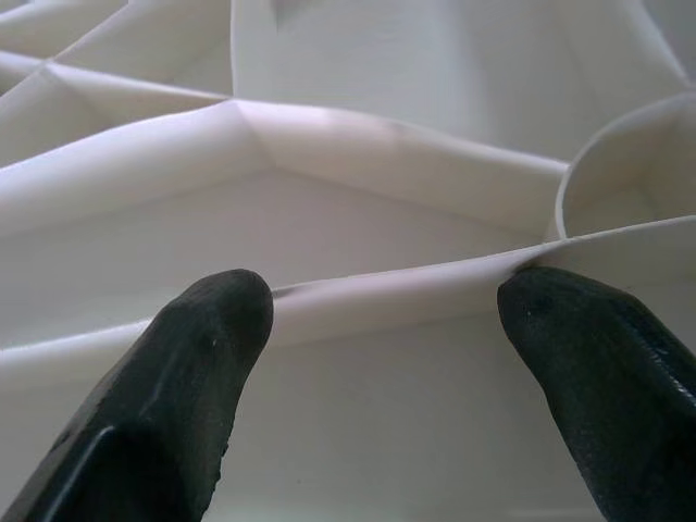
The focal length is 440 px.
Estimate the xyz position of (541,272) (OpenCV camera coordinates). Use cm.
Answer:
(3.8, 0.3, 9.0)

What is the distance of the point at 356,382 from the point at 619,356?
0.213 ft

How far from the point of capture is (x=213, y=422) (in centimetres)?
6.9

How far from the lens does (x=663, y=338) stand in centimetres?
6.3

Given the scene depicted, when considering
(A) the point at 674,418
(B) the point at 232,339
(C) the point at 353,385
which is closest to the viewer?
(A) the point at 674,418

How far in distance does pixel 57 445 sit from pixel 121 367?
1.2 centimetres

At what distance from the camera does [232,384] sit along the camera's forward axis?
79mm

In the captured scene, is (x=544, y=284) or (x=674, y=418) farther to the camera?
(x=544, y=284)

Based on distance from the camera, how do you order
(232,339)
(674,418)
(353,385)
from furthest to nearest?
(353,385), (232,339), (674,418)

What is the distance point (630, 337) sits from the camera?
63 millimetres

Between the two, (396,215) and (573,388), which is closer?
(573,388)

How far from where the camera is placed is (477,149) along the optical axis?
106mm

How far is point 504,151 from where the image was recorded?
105mm

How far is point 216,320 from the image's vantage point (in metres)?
0.074

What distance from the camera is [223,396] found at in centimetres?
7.4

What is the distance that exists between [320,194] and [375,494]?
0.284 feet

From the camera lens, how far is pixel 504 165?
104 millimetres

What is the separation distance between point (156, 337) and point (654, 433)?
2.78 inches

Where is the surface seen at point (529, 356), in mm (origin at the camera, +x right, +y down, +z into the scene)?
(35, 19, 87)

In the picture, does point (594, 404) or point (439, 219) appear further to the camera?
point (439, 219)

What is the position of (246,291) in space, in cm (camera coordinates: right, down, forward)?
(-2.1, 0.7, 8.9)

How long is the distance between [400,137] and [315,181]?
0.039 m

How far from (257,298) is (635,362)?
0.067m
